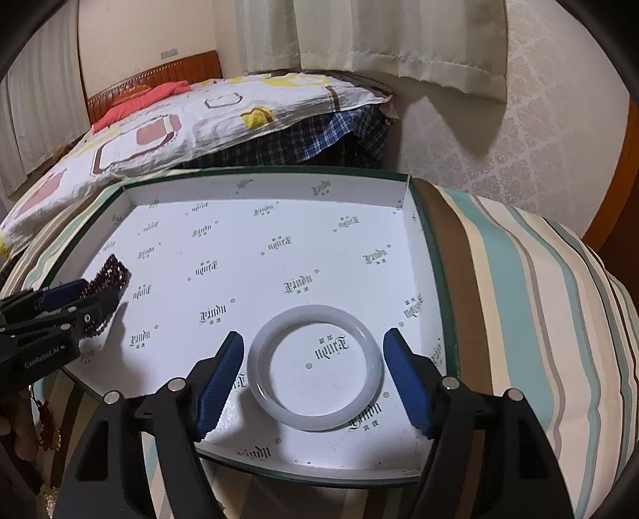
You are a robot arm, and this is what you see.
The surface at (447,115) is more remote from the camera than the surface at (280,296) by 357 mm.
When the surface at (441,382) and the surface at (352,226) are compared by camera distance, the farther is the surface at (352,226).
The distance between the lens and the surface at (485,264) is 156 mm.
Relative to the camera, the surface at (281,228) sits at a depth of 193 mm.
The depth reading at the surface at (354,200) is 208 mm.
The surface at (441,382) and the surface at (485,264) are 132 mm apart.
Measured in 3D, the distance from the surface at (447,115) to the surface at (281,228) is 666 mm.
